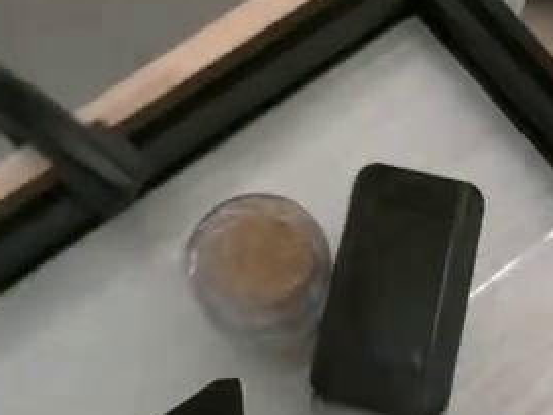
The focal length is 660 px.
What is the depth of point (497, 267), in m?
0.24
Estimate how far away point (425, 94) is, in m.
0.25
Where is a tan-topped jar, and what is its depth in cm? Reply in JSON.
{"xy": [255, 261], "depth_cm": 17.7}
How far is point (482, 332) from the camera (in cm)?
23.4
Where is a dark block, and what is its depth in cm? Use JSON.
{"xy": [399, 289], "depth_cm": 15.4}
